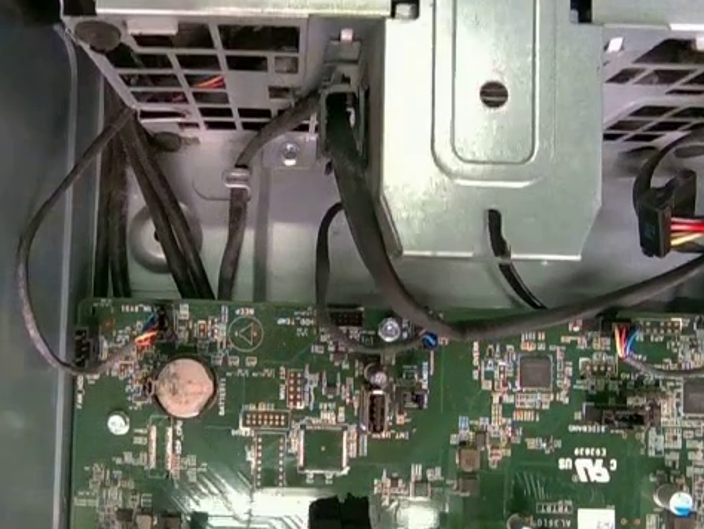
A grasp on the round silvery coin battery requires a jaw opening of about 0.02 m.
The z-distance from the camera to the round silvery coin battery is 0.20 m.
